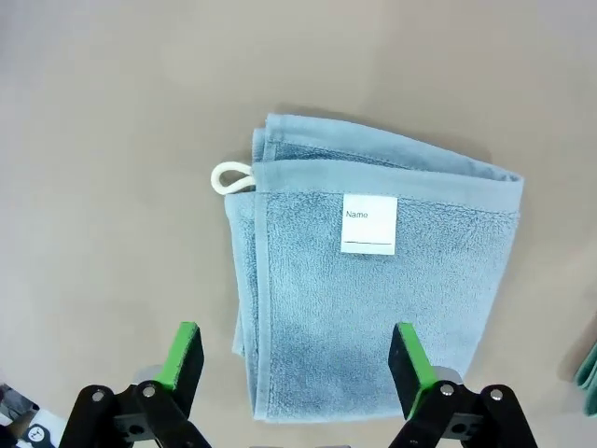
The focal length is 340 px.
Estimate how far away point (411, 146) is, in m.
0.189
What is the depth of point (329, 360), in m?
0.221
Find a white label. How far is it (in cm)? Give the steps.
Pixel: (367, 215)
Endpoints: (367, 253), (370, 196)
Span in pixels = √((370 - 367)² + (253 - 196)²) = 57 px
Physical span ≈ 3.4 cm
Distance = focal length × physical span / span in pixels = 340 × 3.4 / 57 = 20.3 cm
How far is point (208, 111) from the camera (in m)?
0.200
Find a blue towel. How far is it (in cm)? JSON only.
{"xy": [320, 310], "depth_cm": 21.9}
